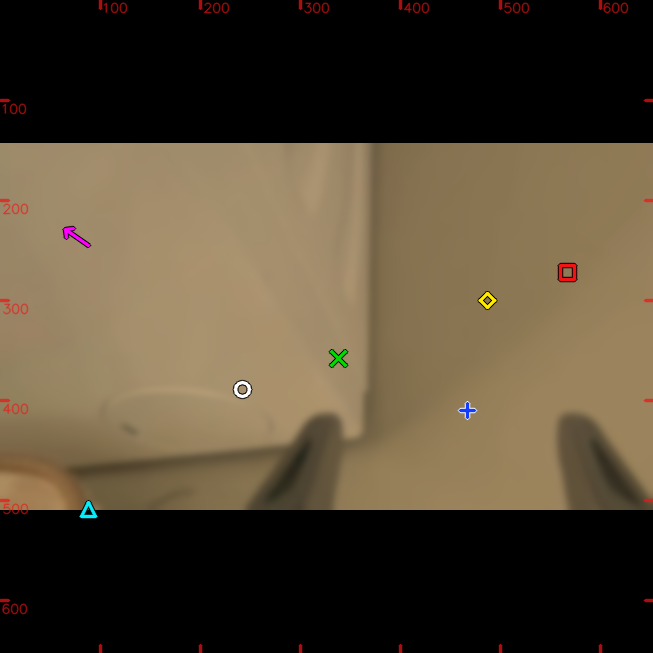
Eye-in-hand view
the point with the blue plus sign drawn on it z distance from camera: 46 cm.
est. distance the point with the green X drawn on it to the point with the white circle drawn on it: 7 cm.
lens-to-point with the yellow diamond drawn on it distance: 53 cm.
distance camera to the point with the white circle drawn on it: 38 cm.
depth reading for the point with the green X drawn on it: 41 cm.
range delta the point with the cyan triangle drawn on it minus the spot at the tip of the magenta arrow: 6 cm.
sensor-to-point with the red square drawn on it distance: 52 cm.
